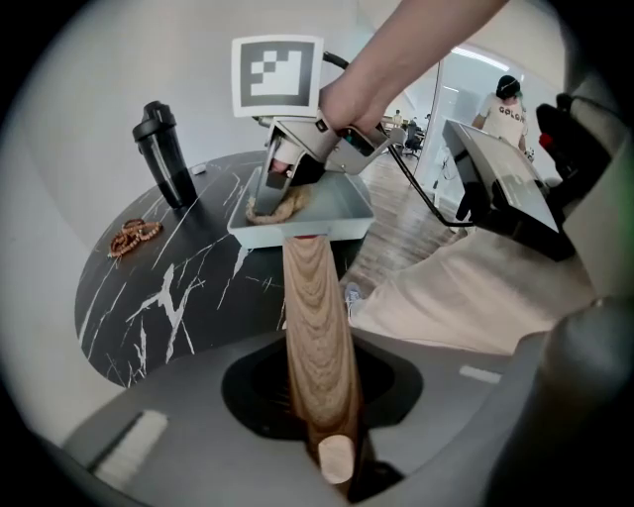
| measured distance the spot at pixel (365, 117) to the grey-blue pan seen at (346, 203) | 13 cm. |
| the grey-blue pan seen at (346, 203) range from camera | 22 cm. |
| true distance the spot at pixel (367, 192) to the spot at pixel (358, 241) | 15 cm. |
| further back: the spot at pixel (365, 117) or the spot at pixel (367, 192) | The spot at pixel (367, 192). |
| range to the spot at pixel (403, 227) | 132 cm. |
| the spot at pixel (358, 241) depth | 18 cm. |
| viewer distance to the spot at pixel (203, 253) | 16 cm. |
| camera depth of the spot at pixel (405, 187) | 196 cm. |
